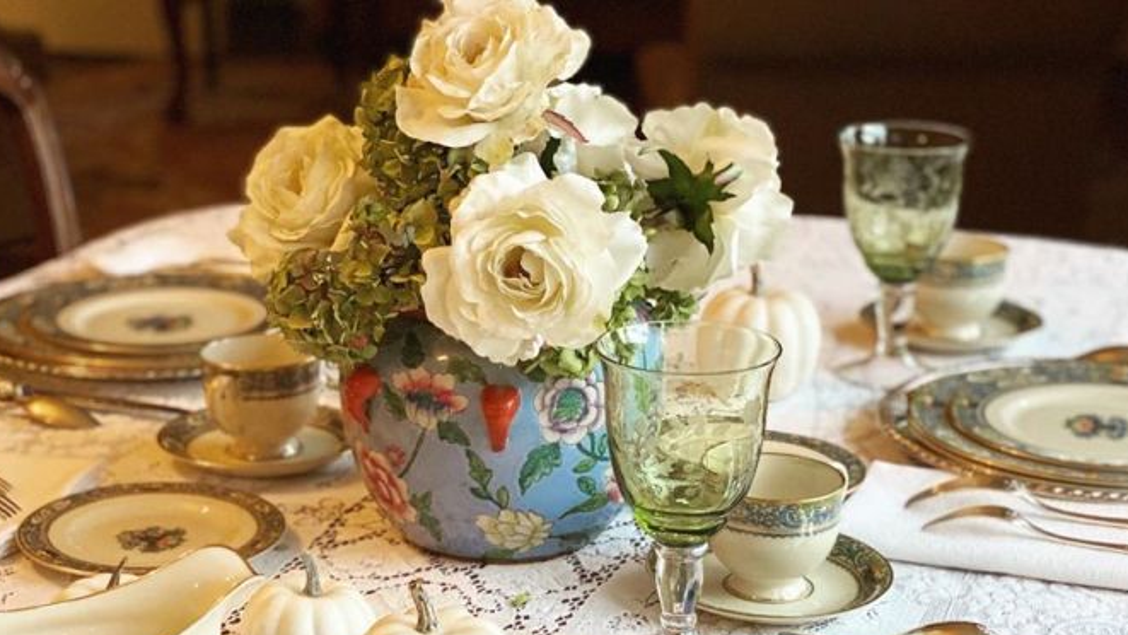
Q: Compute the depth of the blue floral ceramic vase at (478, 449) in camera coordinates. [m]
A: 1.52 m
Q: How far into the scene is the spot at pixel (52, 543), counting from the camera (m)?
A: 1.57 m
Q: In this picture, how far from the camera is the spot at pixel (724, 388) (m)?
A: 1.36 m
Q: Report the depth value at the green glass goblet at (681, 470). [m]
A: 1.39 m
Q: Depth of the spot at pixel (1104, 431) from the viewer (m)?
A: 1.72 m
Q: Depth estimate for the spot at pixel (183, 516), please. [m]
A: 1.62 m
